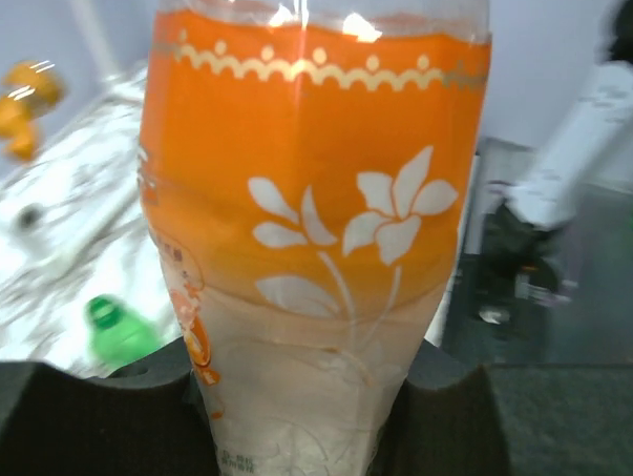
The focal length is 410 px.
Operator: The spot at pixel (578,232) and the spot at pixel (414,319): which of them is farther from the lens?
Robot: the spot at pixel (578,232)
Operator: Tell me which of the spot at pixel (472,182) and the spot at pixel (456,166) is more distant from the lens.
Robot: the spot at pixel (472,182)
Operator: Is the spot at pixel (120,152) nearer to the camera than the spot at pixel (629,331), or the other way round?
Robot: the spot at pixel (629,331)
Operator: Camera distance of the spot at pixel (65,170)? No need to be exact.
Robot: about 692 mm
